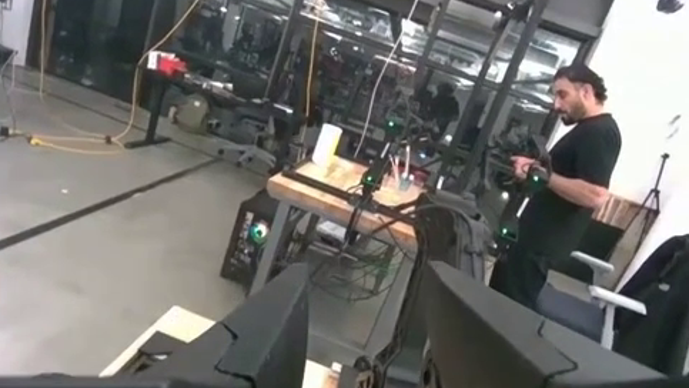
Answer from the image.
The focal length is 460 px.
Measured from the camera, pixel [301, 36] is 461.3 cm away.
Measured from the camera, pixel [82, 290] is 210.9 cm away.
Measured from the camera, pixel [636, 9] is 429.4 cm away.
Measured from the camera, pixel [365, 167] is 273.7 cm away.
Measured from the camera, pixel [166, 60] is 408.1 cm away.
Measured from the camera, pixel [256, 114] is 443.6 cm away.
